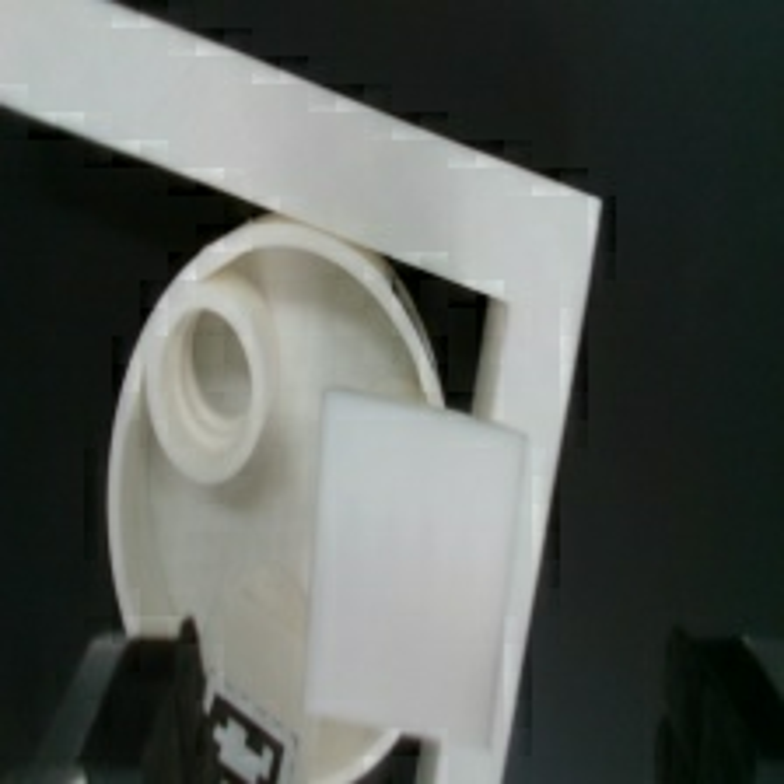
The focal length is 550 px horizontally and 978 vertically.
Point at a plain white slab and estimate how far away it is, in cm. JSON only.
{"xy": [418, 512], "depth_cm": 9.4}
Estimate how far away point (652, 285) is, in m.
0.181
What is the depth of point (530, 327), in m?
0.153
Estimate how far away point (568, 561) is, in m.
0.194
